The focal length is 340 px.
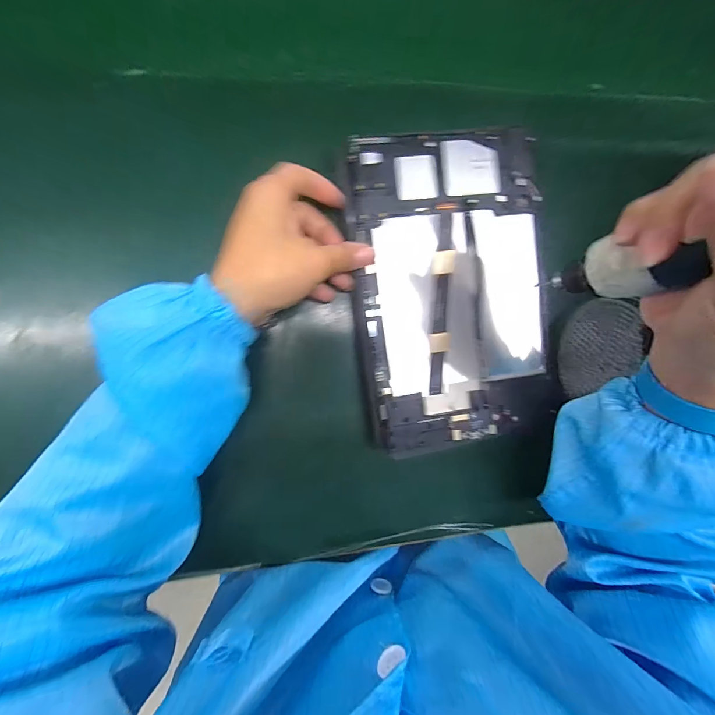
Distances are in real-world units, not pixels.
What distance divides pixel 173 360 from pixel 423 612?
0.793 ft

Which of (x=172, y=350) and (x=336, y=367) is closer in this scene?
(x=172, y=350)

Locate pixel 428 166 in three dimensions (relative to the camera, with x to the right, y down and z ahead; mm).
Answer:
(54, -146, 263)

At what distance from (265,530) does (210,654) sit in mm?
100

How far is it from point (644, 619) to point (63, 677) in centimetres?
32.9

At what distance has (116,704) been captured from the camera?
0.17m

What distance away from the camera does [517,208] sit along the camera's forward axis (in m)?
0.28

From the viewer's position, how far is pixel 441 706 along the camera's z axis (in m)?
0.18

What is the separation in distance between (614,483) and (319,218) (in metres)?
0.27

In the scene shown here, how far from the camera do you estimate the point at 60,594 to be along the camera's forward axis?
0.586ft

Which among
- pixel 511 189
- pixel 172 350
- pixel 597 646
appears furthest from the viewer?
pixel 511 189

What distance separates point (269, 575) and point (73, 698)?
0.405 feet

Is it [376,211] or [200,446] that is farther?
[376,211]

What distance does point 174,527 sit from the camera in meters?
0.24

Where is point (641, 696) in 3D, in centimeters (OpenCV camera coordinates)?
(15.8, 18.8, 19.1)

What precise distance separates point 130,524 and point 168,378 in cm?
10.3

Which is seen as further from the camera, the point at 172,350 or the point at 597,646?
the point at 597,646

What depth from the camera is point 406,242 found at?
265 mm

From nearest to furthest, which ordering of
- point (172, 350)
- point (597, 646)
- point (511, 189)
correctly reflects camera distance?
point (172, 350)
point (597, 646)
point (511, 189)

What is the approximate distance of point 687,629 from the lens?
203mm

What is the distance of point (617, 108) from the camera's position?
12.63 inches

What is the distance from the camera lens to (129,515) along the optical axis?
20.7 cm

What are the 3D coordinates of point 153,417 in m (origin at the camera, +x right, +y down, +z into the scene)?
(-0.112, 0.033, 0.189)
